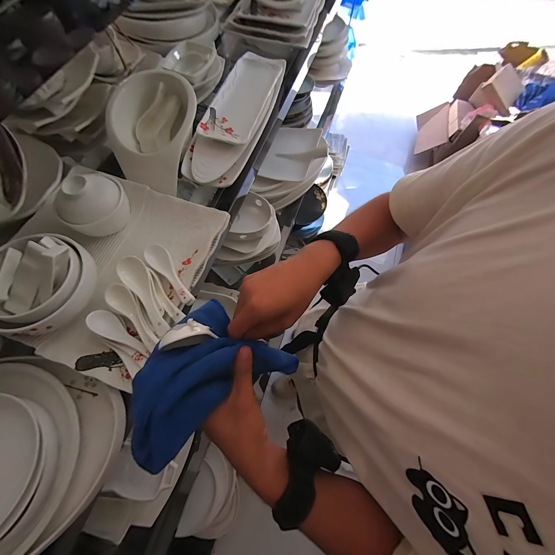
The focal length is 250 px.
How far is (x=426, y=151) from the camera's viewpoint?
5.994 feet

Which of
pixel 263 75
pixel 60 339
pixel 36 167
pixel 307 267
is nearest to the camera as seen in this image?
pixel 307 267

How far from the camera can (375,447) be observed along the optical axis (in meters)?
0.26

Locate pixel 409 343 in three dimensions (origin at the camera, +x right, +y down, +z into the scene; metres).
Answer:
(0.121, 0.061, 0.235)

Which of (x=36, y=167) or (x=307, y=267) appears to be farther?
(x=36, y=167)

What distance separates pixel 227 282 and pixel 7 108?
1118 mm

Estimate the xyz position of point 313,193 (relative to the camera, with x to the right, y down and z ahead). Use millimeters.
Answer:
(192, -443, 1350)

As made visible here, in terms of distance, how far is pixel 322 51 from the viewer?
1121mm

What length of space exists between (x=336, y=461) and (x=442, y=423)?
0.17 metres

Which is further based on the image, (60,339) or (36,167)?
(36,167)

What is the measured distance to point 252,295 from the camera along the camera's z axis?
0.889 ft

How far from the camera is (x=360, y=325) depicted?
0.31 metres

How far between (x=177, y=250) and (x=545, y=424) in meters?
0.48

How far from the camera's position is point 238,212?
0.74 metres

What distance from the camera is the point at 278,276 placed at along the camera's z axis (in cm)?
27.9

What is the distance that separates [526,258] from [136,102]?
0.70 metres

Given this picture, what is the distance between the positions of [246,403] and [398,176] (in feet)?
6.50

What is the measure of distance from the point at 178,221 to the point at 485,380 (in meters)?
0.49

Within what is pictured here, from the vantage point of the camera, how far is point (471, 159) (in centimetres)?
23.5

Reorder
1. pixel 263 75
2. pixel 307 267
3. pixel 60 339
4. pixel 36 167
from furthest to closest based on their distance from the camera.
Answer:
1. pixel 263 75
2. pixel 36 167
3. pixel 60 339
4. pixel 307 267

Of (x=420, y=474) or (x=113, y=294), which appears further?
(x=113, y=294)

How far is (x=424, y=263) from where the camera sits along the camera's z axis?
0.784 feet

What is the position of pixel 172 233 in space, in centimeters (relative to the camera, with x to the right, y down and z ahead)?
(-20.0, -8.5, 48.7)
